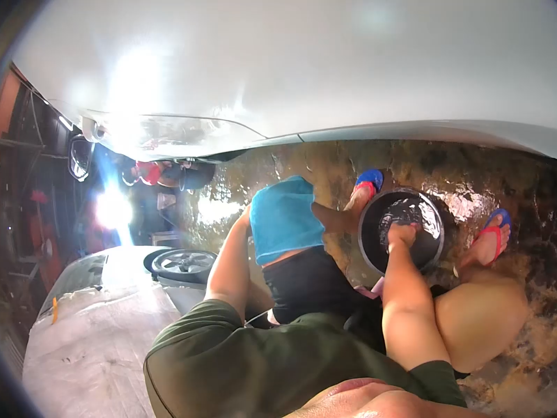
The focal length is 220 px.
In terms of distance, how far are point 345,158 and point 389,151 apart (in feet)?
0.73

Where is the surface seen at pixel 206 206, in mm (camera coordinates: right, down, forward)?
(-724, -28, 2089)

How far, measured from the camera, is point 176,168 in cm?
211.9

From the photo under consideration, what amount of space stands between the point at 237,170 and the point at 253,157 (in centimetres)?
25.1

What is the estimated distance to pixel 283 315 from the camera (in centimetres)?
51.2

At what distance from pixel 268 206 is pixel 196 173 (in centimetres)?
182.4

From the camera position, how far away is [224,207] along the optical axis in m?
1.78

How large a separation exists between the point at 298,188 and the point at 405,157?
0.44 m

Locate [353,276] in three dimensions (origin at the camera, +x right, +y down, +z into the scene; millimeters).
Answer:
(324, 297, 865)

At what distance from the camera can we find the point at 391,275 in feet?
1.26

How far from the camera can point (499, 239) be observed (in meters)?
0.38

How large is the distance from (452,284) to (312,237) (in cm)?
55.9

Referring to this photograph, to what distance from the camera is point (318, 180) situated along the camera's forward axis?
3.373ft

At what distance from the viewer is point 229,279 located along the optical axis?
43.7cm

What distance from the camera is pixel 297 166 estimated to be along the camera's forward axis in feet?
3.72

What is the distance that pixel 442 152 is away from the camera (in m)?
0.57

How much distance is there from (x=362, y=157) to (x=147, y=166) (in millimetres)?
2089

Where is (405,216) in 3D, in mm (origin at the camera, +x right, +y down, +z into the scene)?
(414, 24, 619)
